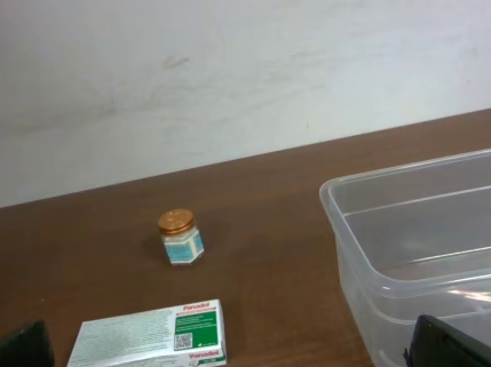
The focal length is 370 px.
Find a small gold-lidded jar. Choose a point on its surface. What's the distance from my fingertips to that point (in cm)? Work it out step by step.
Where the fingertips would meet: pixel (230, 338), depth ≈ 9.5 cm
Small gold-lidded jar: pixel (179, 229), depth ≈ 38.7 cm
Ahead = object depth − fingertip depth = 38.7 − 9.5 = 29.2 cm
Right of the fingertips ≈ -5.7 cm
Down from the fingertips ≈ -1.1 cm
Distance = √(ahead² + right² + down²) = √(29.2² + (-5.7)² + (-1.1)²) = 29.8 cm
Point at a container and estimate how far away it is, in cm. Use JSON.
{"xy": [466, 229], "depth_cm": 32.4}
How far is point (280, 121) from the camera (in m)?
0.610
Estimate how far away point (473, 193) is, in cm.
30.6
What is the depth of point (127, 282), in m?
0.402
